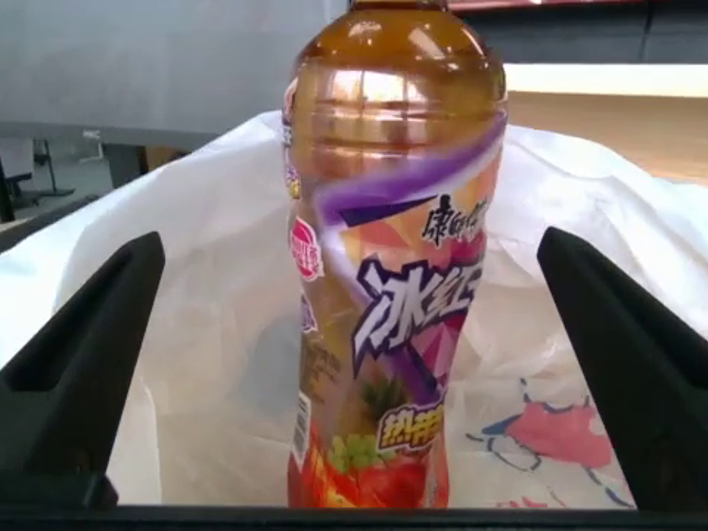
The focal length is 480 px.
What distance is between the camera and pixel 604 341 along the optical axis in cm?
9.7

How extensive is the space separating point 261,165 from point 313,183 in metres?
0.06

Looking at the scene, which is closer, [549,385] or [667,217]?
[667,217]

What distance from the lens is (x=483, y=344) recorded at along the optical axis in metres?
0.30

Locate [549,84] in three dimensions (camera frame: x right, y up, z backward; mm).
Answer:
(129, 120, -329)

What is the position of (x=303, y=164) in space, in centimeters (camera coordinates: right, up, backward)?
(-1.4, 2.7, -13.0)

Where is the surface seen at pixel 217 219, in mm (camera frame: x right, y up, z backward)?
(-54, 18, -189)

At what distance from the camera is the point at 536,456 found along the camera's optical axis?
0.24 m

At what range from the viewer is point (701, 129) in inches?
14.78

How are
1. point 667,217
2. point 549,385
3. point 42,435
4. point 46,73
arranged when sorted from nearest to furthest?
point 42,435, point 667,217, point 549,385, point 46,73

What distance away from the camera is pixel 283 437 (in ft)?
0.77

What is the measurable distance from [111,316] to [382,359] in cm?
7.9

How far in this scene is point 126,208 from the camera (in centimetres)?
14.2

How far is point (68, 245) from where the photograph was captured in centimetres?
12.3

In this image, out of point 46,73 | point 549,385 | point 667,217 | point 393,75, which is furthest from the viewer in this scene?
point 46,73

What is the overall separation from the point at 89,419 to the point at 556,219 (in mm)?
226

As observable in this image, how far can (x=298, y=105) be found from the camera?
0.13 m

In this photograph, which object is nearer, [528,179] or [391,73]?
[391,73]

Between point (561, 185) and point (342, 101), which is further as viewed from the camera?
point (561, 185)

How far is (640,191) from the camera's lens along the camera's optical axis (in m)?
0.23

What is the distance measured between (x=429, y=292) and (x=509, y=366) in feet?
0.56

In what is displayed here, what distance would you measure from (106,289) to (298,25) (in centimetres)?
36.2

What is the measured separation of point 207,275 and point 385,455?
0.348ft
